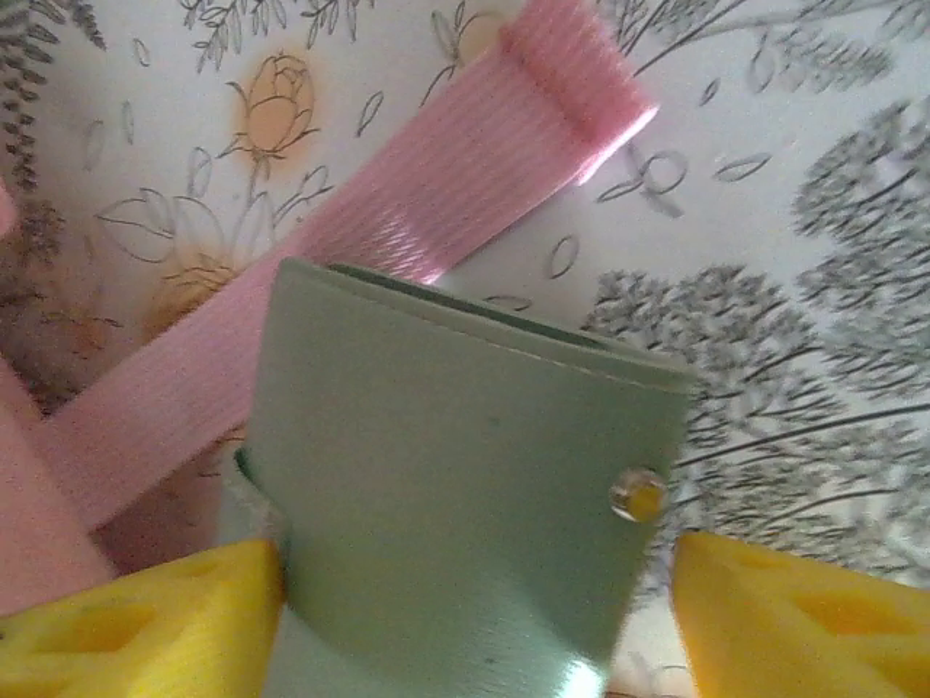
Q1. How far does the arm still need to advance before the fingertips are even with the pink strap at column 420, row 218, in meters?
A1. About 0.031 m

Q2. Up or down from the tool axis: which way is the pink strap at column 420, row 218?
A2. Up

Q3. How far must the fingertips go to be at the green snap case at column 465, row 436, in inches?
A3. About 1.4 in

